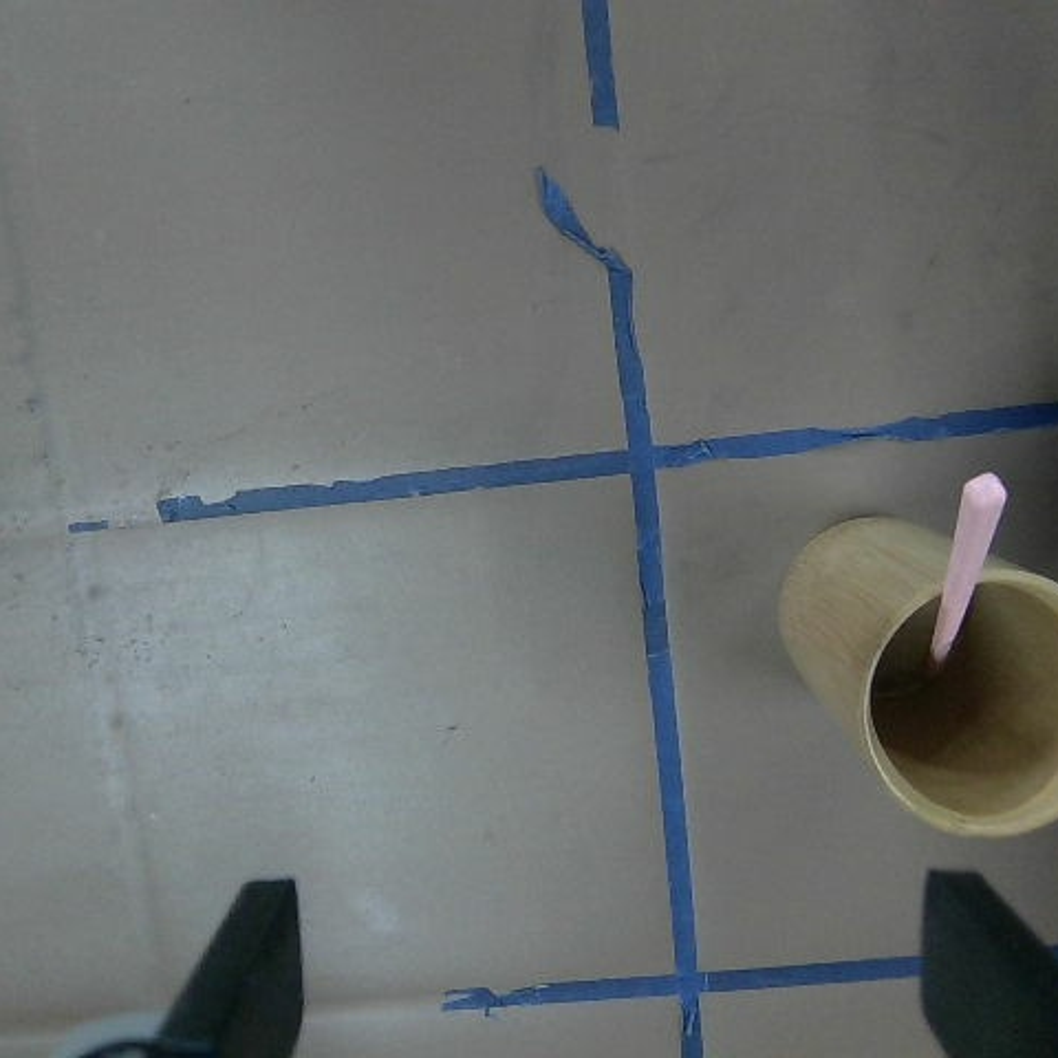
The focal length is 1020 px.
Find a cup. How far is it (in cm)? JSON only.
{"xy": [992, 743], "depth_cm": 35.4}
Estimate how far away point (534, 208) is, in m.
0.412
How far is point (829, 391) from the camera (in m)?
0.417
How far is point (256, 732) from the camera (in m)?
0.452
